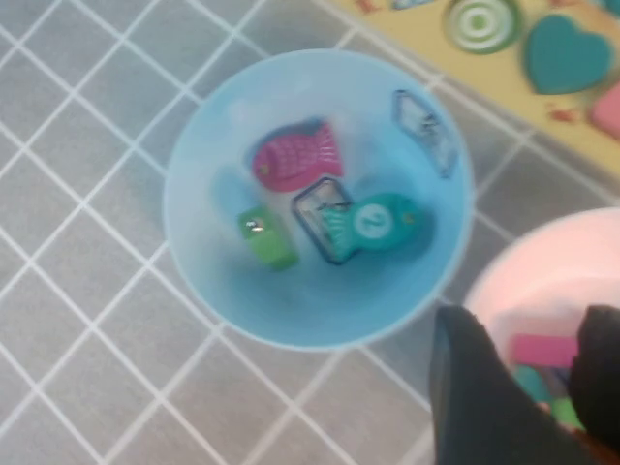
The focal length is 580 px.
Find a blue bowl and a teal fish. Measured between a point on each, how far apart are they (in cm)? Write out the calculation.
Blue bowl: at (195, 194), depth: about 25.5 cm
Teal fish: at (373, 222), depth: about 24.9 cm
Offset in the image plane: about 7.8 cm
Depth offset = 25.5 - 24.9 = 0.6 cm
Straight-line distance = sqrt(offset in the image plane^2 + depth offset^2) = sqrt(7.8^2 + 0.6^2) = 7.8 cm
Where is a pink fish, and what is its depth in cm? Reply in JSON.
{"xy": [295, 155], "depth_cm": 26.6}
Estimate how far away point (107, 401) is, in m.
0.275
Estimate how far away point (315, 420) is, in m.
0.254
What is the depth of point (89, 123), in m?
0.312
